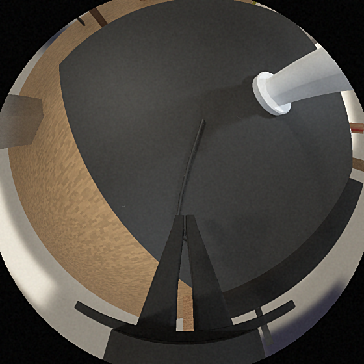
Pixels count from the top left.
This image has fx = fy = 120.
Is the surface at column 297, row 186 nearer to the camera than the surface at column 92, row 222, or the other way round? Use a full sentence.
Looking at the surface at column 92, row 222 and the surface at column 297, row 186, what sits nearer the lens is the surface at column 297, row 186.
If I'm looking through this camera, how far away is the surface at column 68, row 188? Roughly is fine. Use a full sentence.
From the lens, the surface at column 68, row 188 is about 988 millimetres away.
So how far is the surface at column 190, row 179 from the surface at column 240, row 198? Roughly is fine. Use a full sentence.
The real-world distance between the surface at column 190, row 179 and the surface at column 240, row 198 is approximately 100 millimetres.
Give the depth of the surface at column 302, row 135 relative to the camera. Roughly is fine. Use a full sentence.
The z-distance from the camera to the surface at column 302, row 135 is 166 millimetres.
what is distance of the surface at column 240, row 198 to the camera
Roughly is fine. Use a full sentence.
Along the camera's viewing axis, the surface at column 240, row 198 is 202 millimetres out.
